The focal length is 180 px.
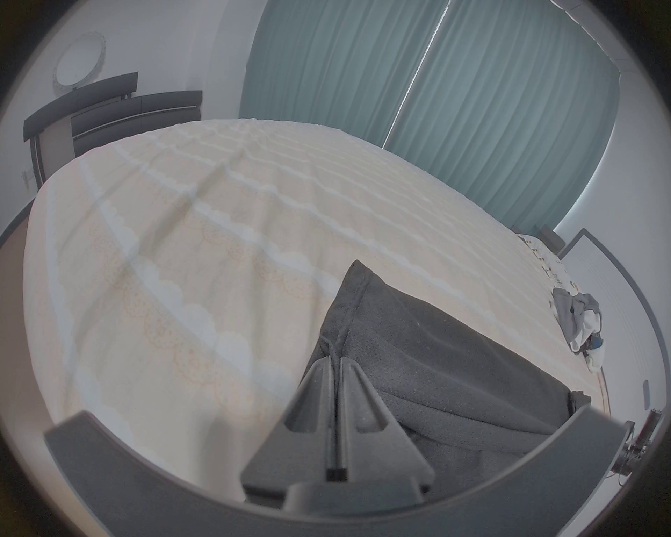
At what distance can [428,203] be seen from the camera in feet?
1.284

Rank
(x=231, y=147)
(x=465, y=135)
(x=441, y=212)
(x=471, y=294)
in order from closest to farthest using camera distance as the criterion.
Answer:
(x=471, y=294), (x=231, y=147), (x=441, y=212), (x=465, y=135)

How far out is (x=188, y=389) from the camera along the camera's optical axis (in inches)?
2.42

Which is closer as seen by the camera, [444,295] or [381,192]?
[444,295]

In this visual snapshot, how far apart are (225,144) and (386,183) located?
33.9 centimetres

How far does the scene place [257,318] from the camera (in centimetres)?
9.9

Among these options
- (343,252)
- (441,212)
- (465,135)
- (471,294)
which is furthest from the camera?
(465,135)

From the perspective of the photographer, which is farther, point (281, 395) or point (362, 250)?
point (362, 250)

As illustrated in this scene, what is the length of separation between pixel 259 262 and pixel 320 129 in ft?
3.185

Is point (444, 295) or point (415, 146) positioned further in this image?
point (415, 146)

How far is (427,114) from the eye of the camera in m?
1.008

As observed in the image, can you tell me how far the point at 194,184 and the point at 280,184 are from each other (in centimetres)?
10.2

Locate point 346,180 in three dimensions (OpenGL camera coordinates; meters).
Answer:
(0.021, 0.154, -0.299)

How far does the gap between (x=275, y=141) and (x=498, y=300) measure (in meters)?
0.538

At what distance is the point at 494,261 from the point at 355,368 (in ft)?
1.371

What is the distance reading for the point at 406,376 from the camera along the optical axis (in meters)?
0.105

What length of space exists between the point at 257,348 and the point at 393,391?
8.5cm

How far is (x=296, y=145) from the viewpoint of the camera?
387mm

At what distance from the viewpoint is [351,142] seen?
726 millimetres

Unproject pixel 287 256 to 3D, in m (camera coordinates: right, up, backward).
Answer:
(-0.037, 0.009, -0.139)

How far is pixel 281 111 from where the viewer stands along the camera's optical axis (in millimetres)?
1375

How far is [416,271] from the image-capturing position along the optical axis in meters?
0.182

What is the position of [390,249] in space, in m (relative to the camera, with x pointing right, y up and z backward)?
(0.060, 0.020, -0.192)
